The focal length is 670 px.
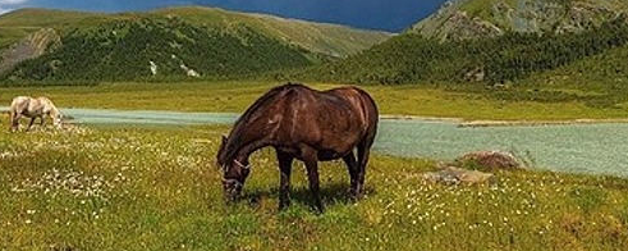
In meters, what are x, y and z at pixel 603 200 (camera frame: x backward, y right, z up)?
(-18.96, 8.38, -2.17)

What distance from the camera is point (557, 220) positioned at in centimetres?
1548

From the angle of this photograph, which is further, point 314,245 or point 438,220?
point 438,220

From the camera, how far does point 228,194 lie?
56.9ft

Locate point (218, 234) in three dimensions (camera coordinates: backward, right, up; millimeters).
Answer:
(-13786, -1926, -2212)

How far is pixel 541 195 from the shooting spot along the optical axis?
64.8 feet

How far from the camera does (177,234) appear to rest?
13577 mm

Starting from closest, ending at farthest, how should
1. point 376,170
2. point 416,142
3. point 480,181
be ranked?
1. point 480,181
2. point 376,170
3. point 416,142

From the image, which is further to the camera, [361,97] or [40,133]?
[40,133]

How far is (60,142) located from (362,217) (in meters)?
23.3

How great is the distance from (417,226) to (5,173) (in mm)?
13210

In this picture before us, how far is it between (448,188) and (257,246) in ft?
30.7

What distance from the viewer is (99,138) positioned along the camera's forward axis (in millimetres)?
39647

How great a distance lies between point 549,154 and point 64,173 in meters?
42.1

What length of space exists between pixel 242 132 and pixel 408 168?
15.8m

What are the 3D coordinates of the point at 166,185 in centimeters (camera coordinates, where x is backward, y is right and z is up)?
(-2030, -435, -176)

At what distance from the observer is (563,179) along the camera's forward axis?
94.1 feet

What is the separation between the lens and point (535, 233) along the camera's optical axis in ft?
45.9

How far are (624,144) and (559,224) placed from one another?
56.5 metres

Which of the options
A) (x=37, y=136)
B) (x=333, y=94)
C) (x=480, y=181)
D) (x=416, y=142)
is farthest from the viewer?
(x=416, y=142)

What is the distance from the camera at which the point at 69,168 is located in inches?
927

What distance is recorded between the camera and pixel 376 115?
20.8 m

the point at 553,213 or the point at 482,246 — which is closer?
the point at 482,246
